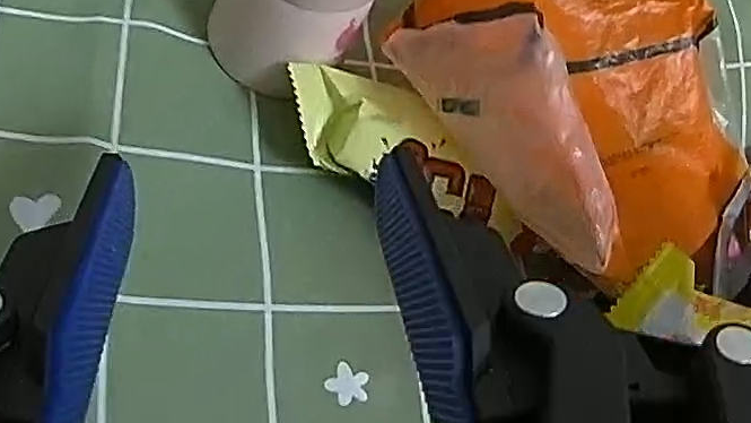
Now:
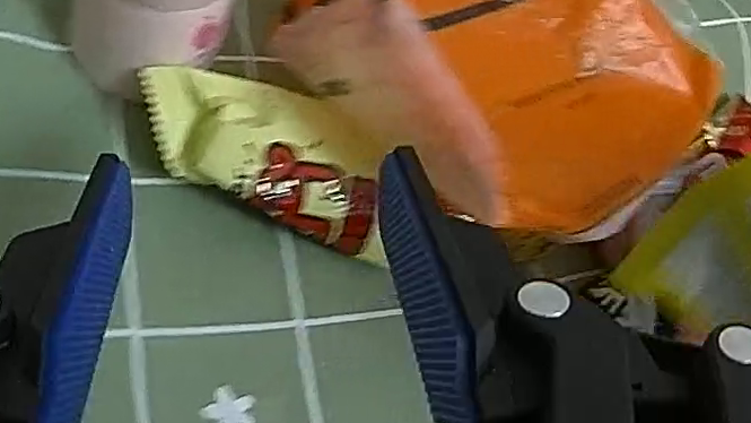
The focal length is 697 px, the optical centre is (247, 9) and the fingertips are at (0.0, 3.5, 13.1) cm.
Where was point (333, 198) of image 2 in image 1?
[453, 193]
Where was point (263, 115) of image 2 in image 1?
[394, 115]
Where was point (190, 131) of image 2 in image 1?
[326, 125]
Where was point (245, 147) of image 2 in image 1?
[382, 141]
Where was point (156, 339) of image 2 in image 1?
[284, 315]
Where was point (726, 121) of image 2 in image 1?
out of view
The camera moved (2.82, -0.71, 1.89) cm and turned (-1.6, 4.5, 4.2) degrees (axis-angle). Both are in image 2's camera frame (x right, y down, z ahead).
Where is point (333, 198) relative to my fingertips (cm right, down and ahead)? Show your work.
In image 1: (453, 193)
Lens distortion: too large to triangulate
Estimated depth ≈ 19.7 cm
Right of the camera ≈ 2.5 cm
Down from the camera ≈ 5.5 cm
Offset = (right, down, depth) − fingertips = (2.5, 5.5, 19.7) − (0.0, 3.5, 13.1) = (2.5, 2.0, 6.6) cm
Between the fingers? no
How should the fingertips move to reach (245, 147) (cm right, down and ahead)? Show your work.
In image 1: (382, 141)
Lens distortion: small
Corrected for the turn = (382, 141) rotated by (1.6, -4.5, -4.2) degrees = (334, 111)
Shift in x = 334 − 245 = 89 px
Pixels from centre = 334 − 247 = 87 px
Depth = (focal length × move right − pixels from centre × move ahead) / shift = (697 × 2.82 − 87 × 1.89) / 89 = (1965.54 − 164.43) / 89 = 1801.11 / 89 = 20.2 cm
Right of the camera = (x − centre x) × depth / focal length = (245 − 247) × 20.2 / 697 = -0.1 cm
Down from the camera = (y − centre y) × depth / focal length = (147 − 9) × 20.2 / 697 = 4.0 cm
Offset = (right, down, depth) − fingertips = (-0.1, 4.0, 20.2) − (0.0, 3.5, 13.1) = (-0.1, 0.5, 7.1) cm
Between the fingers? no
